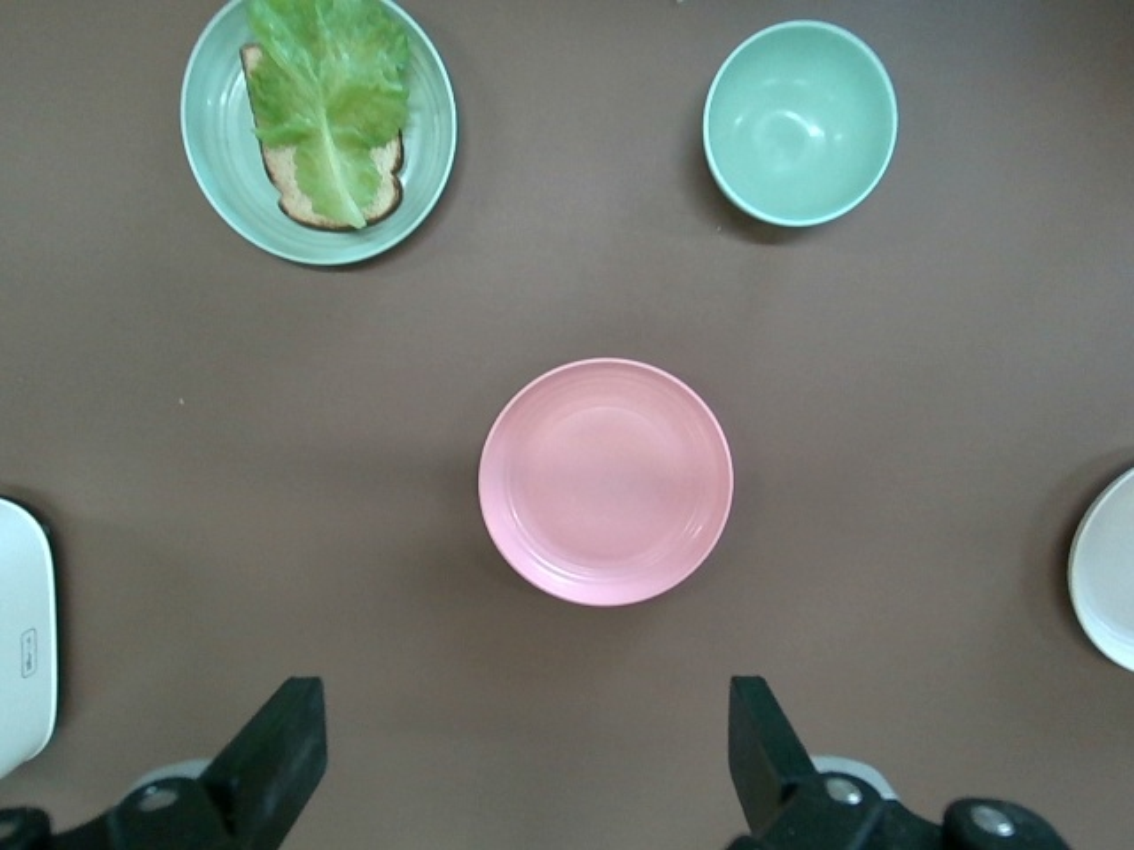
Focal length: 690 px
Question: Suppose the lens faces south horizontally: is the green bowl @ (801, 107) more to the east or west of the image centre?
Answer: West

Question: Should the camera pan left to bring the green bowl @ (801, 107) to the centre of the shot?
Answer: No

